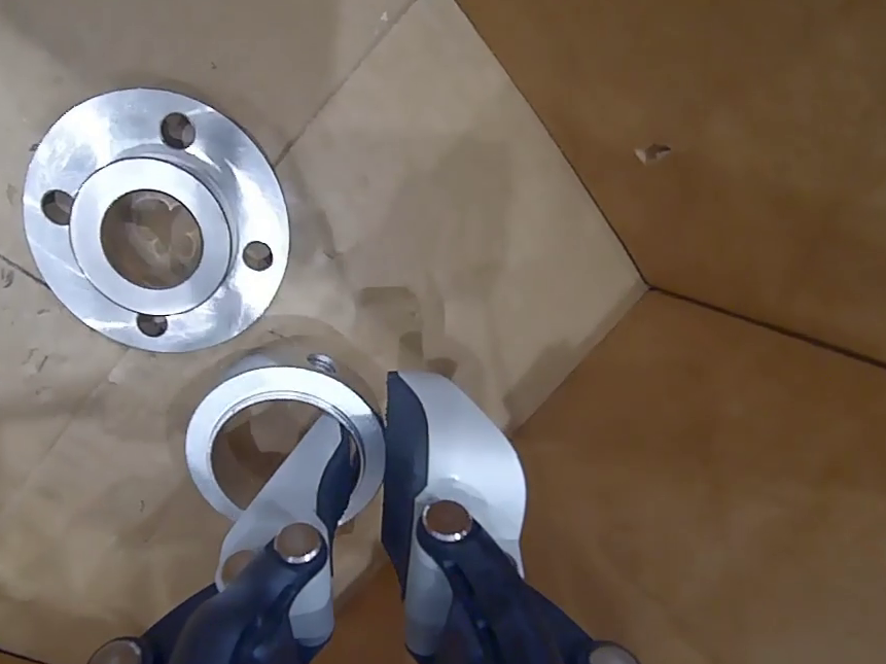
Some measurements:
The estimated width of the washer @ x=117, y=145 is 5.7 cm.
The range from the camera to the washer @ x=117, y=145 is 10.7 cm.
